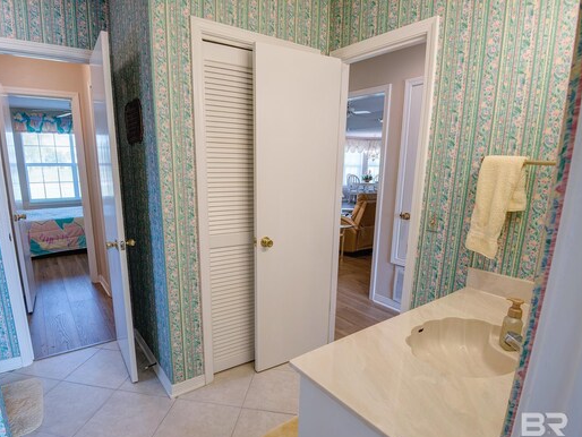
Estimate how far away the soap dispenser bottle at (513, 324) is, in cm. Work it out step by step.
Endpoints: (512, 298), (510, 351)
Physical size: about 18.5 cm
Size in the image = sqrt((512 - 510)^2 + (351 - 298)^2) = 53 px
Focal length: about 350 px
Distance = focal length * physical size / size in the image = 350 * 18.5 / 53 = 122.2 cm
